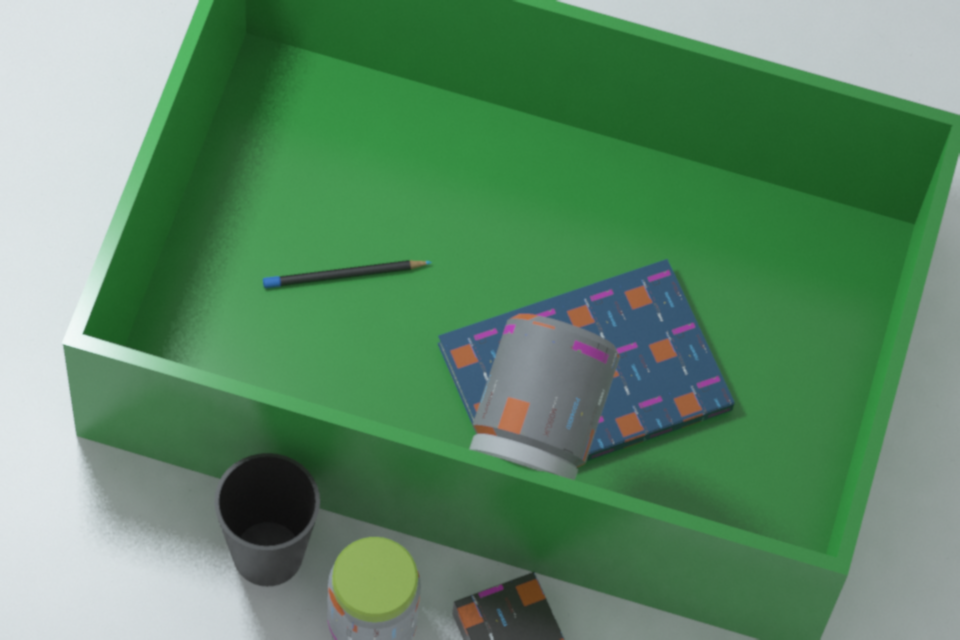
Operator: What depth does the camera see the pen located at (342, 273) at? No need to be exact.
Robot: 8 feet
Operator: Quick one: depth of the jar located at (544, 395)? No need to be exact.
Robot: 8 feet
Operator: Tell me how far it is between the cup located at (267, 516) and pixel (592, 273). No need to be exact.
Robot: 1 foot
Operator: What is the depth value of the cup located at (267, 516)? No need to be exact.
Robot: 8 feet
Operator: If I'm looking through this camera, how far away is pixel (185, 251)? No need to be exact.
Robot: 9 feet
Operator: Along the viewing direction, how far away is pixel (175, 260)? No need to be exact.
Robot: 9 feet
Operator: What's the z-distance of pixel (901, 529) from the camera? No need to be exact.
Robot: 8 feet
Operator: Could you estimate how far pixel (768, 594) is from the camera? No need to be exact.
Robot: 8 feet
